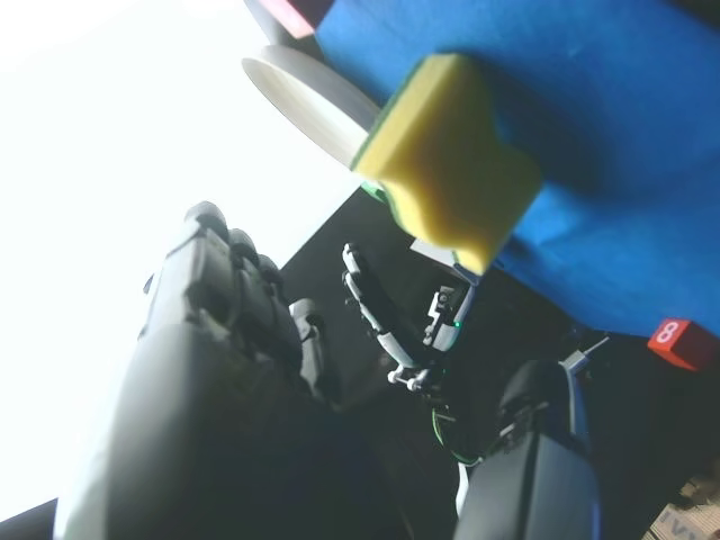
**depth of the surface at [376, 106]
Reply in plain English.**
Approximately 229 mm.

